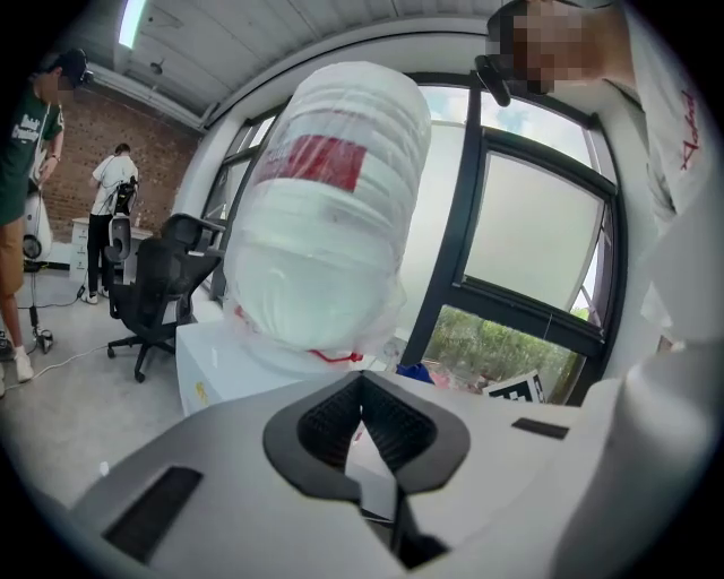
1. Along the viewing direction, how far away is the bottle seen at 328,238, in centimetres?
15.9 cm
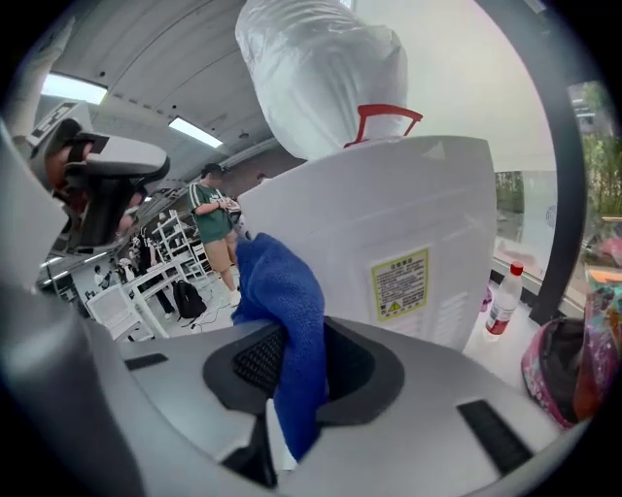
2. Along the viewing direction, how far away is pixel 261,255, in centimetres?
10.9 cm
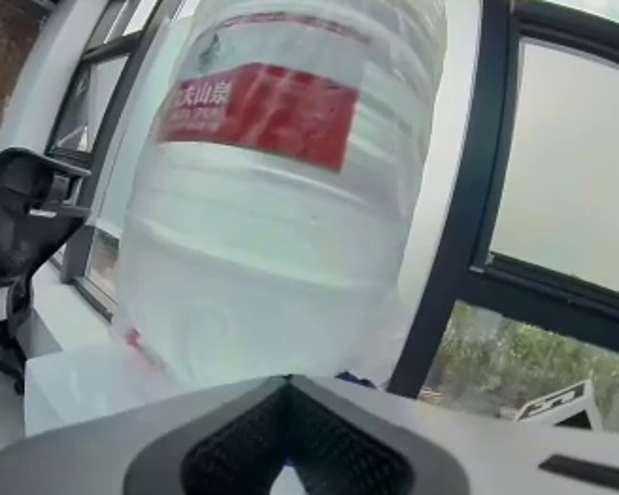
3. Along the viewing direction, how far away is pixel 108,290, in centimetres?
134.8 cm
